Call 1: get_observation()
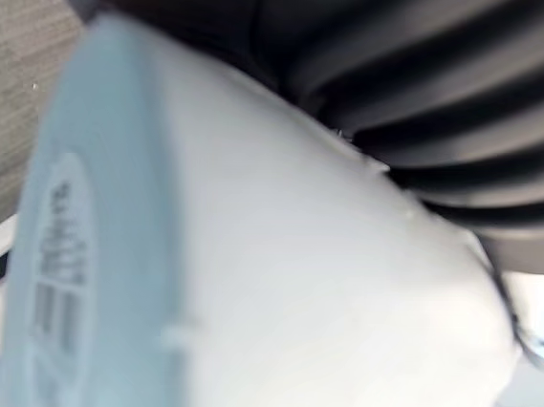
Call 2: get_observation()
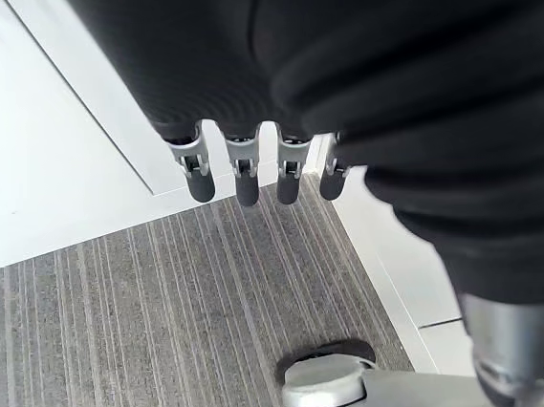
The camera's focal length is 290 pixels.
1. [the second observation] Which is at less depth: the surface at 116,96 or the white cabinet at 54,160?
The surface at 116,96.
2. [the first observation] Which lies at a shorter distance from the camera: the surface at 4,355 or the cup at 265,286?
The cup at 265,286.
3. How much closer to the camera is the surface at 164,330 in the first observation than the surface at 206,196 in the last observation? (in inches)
5.7 in.
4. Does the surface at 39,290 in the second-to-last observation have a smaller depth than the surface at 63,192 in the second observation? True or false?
True.
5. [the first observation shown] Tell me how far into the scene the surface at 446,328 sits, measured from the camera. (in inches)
2.7 in.
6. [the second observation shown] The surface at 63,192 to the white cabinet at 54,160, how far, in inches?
3.4 in.
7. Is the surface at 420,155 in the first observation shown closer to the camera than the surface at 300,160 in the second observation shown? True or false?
True.
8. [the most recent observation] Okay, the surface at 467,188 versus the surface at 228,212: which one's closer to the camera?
The surface at 467,188.
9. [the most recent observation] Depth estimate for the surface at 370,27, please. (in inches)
2.1 in.
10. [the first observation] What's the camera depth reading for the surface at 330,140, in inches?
2.5 in.
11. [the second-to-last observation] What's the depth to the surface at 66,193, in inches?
2.5 in.
